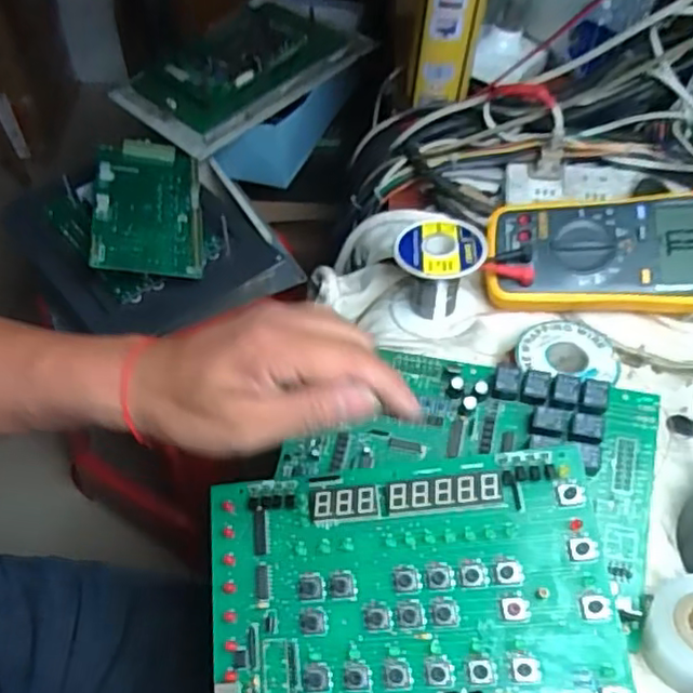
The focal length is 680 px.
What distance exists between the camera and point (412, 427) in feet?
1.498

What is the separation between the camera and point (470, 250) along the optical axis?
20.19 inches

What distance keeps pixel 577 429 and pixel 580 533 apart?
0.251ft

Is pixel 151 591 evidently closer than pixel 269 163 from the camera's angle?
Yes

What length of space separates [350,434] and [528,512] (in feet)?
0.402

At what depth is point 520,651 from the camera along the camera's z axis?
0.358 m

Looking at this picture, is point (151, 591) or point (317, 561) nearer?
point (317, 561)

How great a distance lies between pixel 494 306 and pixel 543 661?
10.98 inches

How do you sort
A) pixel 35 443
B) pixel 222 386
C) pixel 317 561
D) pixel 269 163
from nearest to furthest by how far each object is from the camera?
pixel 222 386
pixel 317 561
pixel 269 163
pixel 35 443

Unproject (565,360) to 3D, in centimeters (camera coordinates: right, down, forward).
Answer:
(15.1, 1.2, 50.2)

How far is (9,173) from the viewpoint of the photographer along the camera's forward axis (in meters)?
1.645

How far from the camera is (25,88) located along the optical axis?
58.79 inches

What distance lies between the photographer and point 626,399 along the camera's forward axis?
1.508 ft

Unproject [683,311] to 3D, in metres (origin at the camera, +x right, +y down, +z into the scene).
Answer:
(0.242, -0.023, 0.538)

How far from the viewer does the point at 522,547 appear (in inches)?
15.04

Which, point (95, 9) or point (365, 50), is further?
point (95, 9)

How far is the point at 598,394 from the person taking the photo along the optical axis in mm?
444

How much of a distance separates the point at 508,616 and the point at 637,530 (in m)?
0.110

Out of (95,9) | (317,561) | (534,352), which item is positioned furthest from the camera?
(95,9)

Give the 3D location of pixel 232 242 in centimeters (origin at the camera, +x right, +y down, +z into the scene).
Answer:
(-13.4, -11.9, 79.6)

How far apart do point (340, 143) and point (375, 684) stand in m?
0.796

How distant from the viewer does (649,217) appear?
0.545m

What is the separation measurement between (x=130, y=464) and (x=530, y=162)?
2.232 ft
